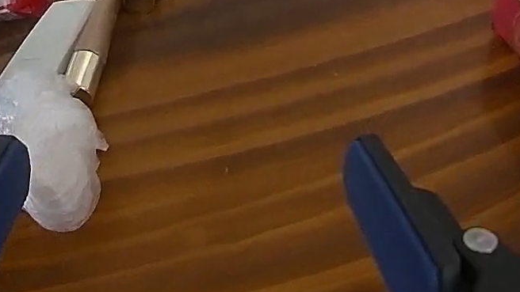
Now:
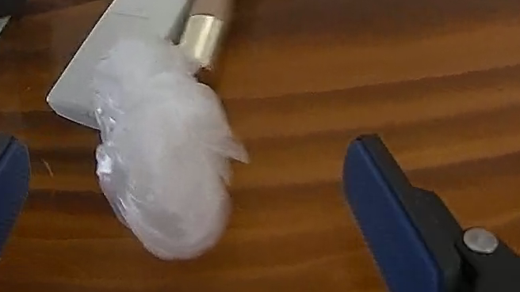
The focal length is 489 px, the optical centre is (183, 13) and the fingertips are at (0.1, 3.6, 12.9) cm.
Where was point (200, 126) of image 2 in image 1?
[72, 128]
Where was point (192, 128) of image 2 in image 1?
[65, 129]
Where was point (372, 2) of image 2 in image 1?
[225, 24]
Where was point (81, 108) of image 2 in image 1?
out of view
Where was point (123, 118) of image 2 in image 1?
[15, 128]
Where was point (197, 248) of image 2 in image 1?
[76, 222]
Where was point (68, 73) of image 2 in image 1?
out of view
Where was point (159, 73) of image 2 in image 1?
[42, 93]
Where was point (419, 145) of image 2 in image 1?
[262, 128]
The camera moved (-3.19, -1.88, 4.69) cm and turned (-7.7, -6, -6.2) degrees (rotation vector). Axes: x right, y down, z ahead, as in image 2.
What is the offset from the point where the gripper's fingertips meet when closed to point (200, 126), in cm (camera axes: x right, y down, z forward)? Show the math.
Match in image 1: (72, 128)
Lens distortion: too large to triangulate
Estimated depth ≈ 14.1 cm
Right of the camera = (x − centre x) × depth ÷ focal length = (200 − 183) × 14.1 ÷ 489 = 0.5 cm
Down from the camera = (y − centre y) × depth ÷ focal length = (126 − 13) × 14.1 ÷ 489 = 3.3 cm
From the fingertips = (right, down, depth) − fingertips = (0.5, 3.3, 14.1) − (0.1, 3.6, 12.9) = (0.4, -0.3, 1.2) cm
Between the fingers? maybe
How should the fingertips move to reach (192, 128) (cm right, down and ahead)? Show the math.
Match in image 1: (65, 129)
Lens distortion: too large to triangulate
Estimated depth ≈ 13.9 cm
Right of the camera = (x − centre x) × depth ÷ focal length = (192 − 183) × 13.9 ÷ 489 = 0.3 cm
Down from the camera = (y − centre y) × depth ÷ focal length = (128 − 13) × 13.9 ÷ 489 = 3.3 cm
From the fingertips = (right, down, depth) − fingertips = (0.3, 3.3, 13.9) − (0.1, 3.6, 12.9) = (0.2, -0.3, 1.0) cm
Between the fingers? maybe
